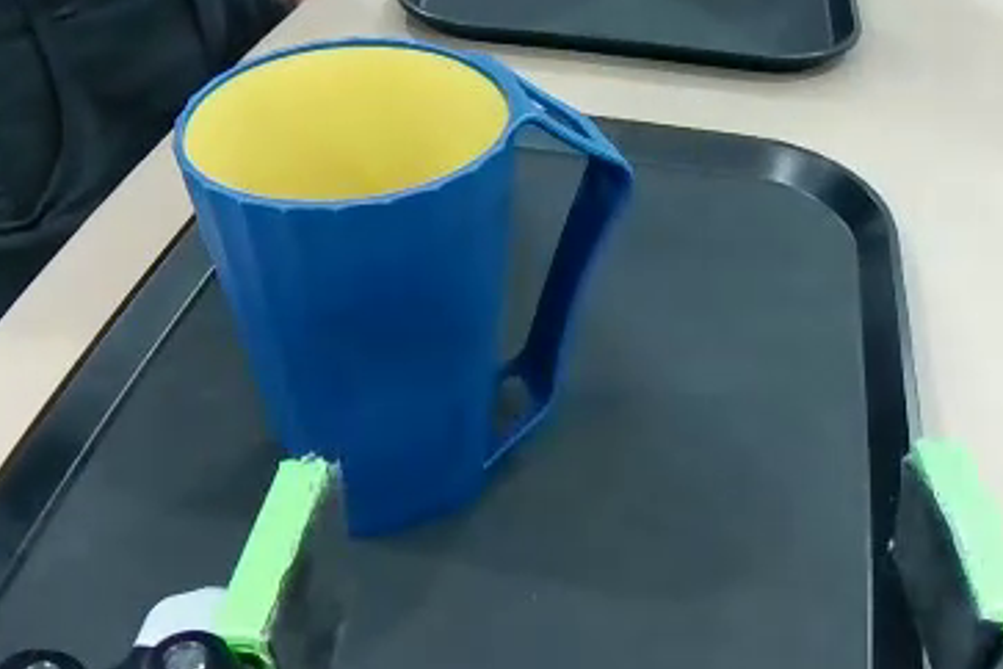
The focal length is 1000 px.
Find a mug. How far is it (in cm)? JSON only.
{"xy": [352, 161], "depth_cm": 25.3}
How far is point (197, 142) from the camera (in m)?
0.213
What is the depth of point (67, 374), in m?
0.286
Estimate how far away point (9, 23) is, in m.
0.393
